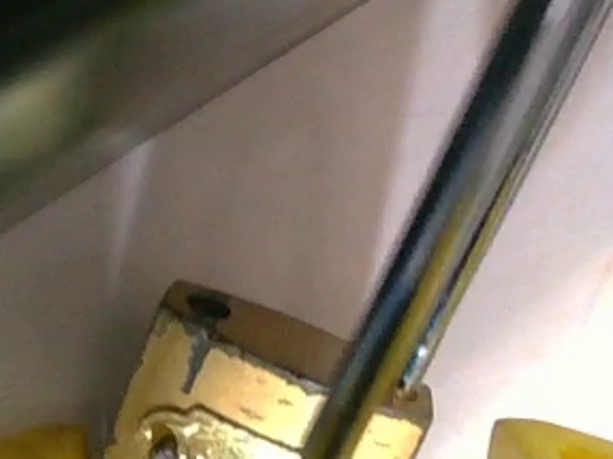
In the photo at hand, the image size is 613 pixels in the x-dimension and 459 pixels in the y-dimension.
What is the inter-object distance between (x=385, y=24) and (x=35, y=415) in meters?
0.066

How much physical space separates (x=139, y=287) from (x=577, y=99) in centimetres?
6.6

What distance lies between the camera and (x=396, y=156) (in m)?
0.112

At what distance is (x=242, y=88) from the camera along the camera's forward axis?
0.348 ft

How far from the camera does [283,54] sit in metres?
0.108

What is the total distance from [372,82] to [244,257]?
0.029 meters

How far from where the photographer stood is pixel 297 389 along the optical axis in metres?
0.085

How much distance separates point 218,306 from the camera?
9.4cm

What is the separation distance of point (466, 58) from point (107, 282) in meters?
0.057

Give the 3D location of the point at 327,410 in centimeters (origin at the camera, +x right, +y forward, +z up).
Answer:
(0.2, 8.5, -1.8)

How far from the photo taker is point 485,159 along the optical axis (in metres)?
0.077

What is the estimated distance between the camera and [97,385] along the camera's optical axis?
0.329ft

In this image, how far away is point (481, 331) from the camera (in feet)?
0.375

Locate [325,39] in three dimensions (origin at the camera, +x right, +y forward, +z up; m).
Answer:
(0.003, 0.109, 0.025)

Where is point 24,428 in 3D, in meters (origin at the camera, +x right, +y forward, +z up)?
(-0.033, 0.098, -0.023)

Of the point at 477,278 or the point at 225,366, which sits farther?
the point at 477,278

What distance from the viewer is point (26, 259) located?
98 millimetres
